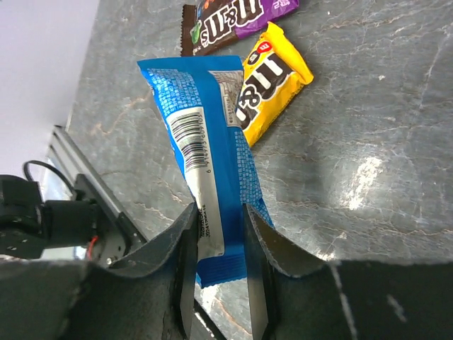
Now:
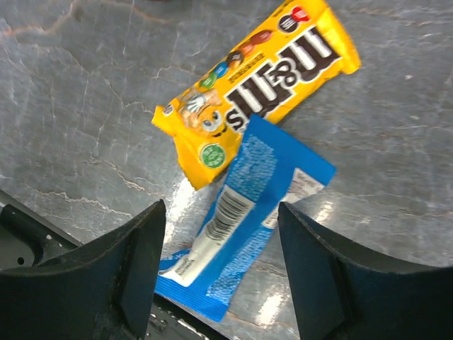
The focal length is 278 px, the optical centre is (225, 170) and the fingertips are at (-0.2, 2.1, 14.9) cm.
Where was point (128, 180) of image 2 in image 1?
[174, 195]
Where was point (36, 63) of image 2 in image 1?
[138, 120]
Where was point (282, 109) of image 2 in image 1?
[255, 126]
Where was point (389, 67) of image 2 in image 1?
[361, 72]
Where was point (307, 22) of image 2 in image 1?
[268, 52]
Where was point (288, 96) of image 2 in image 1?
[255, 115]
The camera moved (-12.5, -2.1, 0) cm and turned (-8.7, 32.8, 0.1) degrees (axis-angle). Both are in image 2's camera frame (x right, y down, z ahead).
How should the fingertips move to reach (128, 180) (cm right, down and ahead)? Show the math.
Match in image 1: (174, 195)
Lens distortion: small
Without the rotation = (174, 195) rotated by (8.7, -32.8, -0.1) degrees = (-36, 153)
Disparity in x = -36 - 128 = -164 px
Pixels from centre = -36 - 225 = -261 px
Depth = (focal length * move right - pixels from centre * move ahead) / disparity = (278 * (-12.5) - (-261) * 0) / (-164) = (-3475 - 0) / (-164) = -3475 / (-164) = 21.2 cm
Right of the camera = (x - centre x) * depth / focal length = (128 - 225) * 21.2 / 278 = -7.4 cm
Down from the camera = (y - centre y) * depth / focal length = (180 - 170) * 21.2 / 278 = 0.8 cm
Offset = (right, down, depth) - fingertips = (-7.4, 0.8, 21.2) - (-0.2, 2.1, 14.9) = (-7.2, -1.3, 6.3) cm
Would closing now pinch that exact spot? no
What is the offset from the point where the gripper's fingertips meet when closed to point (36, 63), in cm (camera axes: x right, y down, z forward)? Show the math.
Match in image 1: (138, 120)
Lens distortion: small
Without the rotation = (138, 120) rotated by (8.7, -32.8, -0.1) degrees = (-123, 36)
Disparity in x = -123 - 36 = -159 px
Pixels from centre = -123 - 225 = -348 px
Depth = (focal length * move right - pixels from centre * move ahead) / disparity = (278 * (-12.5) - (-348) * 0) / (-159) = (-3475 - 0) / (-159) = -3475 / (-159) = 21.9 cm
Right of the camera ≈ -15.1 cm
Down from the camera ≈ -8.6 cm
Offset = (right, down, depth) - fingertips = (-15.1, -8.6, 21.9) - (-0.2, 2.1, 14.9) = (-14.9, -10.7, 7.0) cm
Would closing now pinch that exact spot? no
